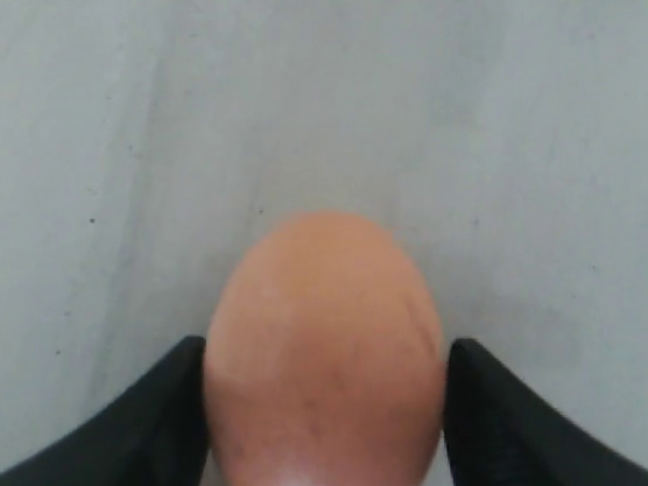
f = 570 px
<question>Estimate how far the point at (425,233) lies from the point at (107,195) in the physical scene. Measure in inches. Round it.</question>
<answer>3 in.</answer>
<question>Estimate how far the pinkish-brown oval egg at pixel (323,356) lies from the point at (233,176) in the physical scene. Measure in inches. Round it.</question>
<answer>2 in.</answer>
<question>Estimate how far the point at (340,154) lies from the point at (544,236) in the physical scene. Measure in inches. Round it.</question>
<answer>2 in.</answer>
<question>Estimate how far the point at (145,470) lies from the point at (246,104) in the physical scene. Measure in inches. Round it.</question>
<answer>3 in.</answer>
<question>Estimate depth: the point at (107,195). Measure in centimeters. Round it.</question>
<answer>13 cm.</answer>
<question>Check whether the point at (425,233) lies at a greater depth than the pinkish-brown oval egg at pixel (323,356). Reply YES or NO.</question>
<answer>YES.</answer>
